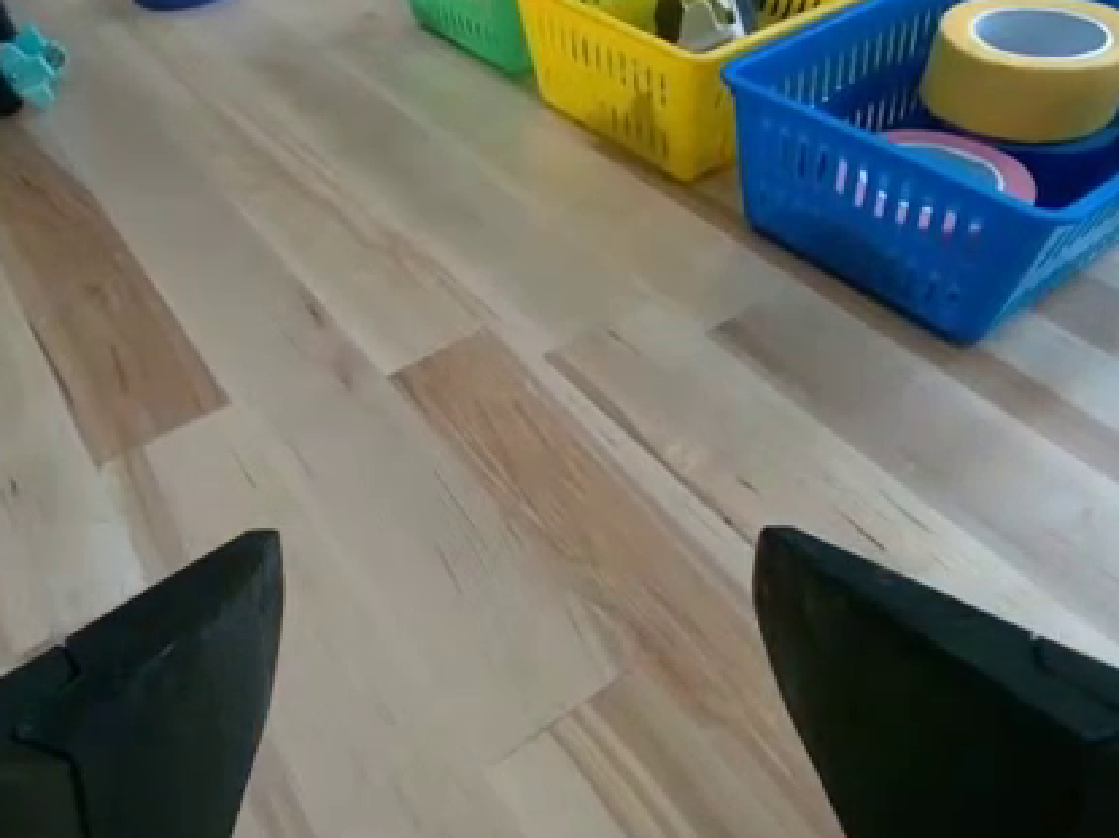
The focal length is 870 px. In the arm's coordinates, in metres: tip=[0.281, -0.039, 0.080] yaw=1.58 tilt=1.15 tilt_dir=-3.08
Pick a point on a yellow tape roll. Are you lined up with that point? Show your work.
Yellow tape roll: at (1034, 60)
Going straight down, the gripper lands at: (560, 831)
Offset right in the picture: about 0.169 m
Offset up in the picture: about 0.208 m
Picture right, in the arm's axes = (cos(yaw), sin(yaw)) = (cos(1.58), sin(1.58)) = (-0.009, 1.000)
Picture up, in the arm's axes = (-sin(yaw), cos(yaw)) = (-1.000, -0.009)
Move = offset right * picture right + offset up * picture up = 0.169 * (-0.009, 1.000) + 0.208 * (-1.000, -0.009) = (-0.210, 0.167) m
Goal = tip + move = (0.281, -0.039) + (-0.210, 0.167) = (0.071, 0.128) m
Distance to move = sqrt((-0.210)^2 + 0.167^2) = 0.268 m
Lined up (within 0.02 m)? 0.268 >= 0.02, so no
